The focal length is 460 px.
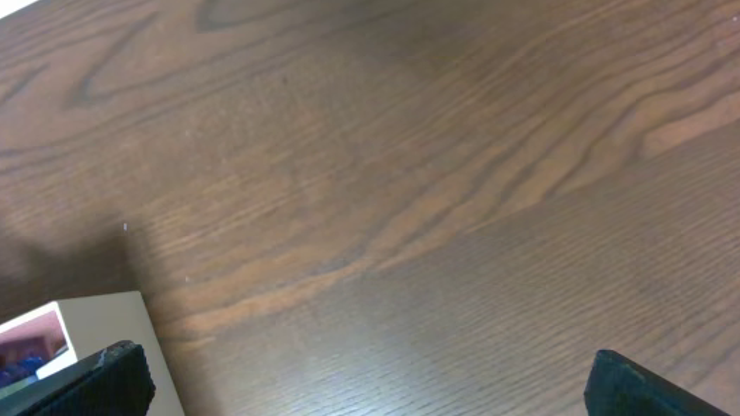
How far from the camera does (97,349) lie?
301 millimetres

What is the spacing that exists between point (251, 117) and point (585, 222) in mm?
280

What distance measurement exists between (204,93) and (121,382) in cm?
34.6

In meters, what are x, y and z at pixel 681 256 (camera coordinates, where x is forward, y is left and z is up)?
(0.340, -0.231, -0.036)

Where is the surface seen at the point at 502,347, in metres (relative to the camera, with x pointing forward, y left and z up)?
(0.344, -0.100, -0.106)

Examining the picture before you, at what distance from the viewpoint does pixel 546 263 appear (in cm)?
34.8

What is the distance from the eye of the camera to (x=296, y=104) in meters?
0.381

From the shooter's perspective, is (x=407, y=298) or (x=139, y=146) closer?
(x=407, y=298)

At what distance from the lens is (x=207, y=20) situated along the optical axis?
397 mm

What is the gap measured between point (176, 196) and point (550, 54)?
0.327m

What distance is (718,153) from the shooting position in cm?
34.5

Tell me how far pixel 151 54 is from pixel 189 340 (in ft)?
0.822

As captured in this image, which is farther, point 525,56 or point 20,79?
point 20,79

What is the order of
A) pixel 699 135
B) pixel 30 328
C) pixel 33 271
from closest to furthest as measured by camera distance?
pixel 30 328 → pixel 699 135 → pixel 33 271

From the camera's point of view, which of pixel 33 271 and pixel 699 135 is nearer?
pixel 699 135

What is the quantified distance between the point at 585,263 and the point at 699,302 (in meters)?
0.084

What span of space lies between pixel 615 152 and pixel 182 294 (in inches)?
14.26

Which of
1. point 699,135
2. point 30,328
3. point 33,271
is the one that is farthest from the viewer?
point 33,271

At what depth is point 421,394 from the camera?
346 mm

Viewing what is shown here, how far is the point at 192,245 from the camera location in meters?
0.376

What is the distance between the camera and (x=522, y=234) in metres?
0.352

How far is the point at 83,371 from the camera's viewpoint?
0.078 meters

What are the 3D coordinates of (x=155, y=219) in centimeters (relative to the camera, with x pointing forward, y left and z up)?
(38.2, 18.2, -1.0)
